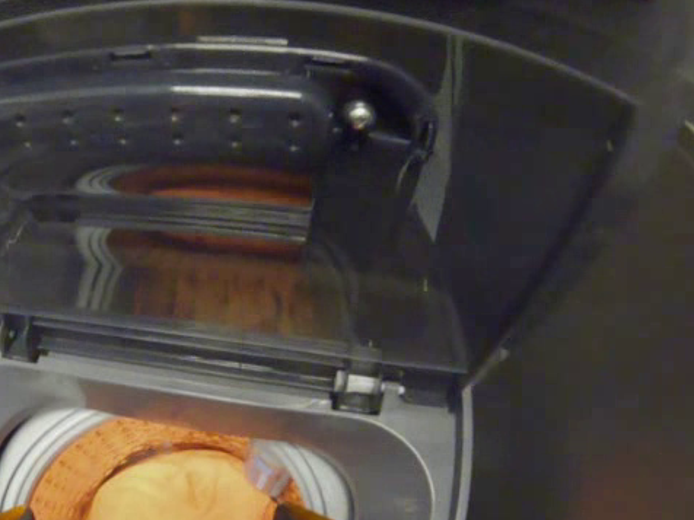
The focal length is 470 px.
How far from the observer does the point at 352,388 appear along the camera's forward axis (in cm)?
26.2

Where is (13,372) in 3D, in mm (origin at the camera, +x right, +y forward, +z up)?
(-203, 229, -77)

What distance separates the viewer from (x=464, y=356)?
0.257m

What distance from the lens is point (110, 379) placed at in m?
0.237

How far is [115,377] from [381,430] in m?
0.160

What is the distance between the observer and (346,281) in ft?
0.709

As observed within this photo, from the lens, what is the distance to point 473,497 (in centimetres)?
24.5

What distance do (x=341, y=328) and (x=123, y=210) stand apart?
4.95 inches

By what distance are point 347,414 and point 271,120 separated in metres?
0.183

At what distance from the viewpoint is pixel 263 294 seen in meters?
0.219

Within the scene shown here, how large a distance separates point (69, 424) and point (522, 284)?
0.301 m

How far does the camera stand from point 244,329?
0.239 metres

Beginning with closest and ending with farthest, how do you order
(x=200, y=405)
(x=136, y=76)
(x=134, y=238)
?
(x=136, y=76) → (x=134, y=238) → (x=200, y=405)

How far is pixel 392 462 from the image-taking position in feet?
0.833

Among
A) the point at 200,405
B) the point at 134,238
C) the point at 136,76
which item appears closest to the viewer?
the point at 136,76

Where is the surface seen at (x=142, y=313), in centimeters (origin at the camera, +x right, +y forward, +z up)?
(-10.6, 22.7, -3.2)

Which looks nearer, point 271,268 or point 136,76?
point 136,76

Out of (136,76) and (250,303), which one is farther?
(250,303)

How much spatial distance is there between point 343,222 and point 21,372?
0.725 ft

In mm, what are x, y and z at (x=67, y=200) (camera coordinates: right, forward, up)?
(-112, 169, 32)

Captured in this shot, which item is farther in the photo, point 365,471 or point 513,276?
point 365,471

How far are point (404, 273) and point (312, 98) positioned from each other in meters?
0.098

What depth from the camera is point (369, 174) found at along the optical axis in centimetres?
17.5
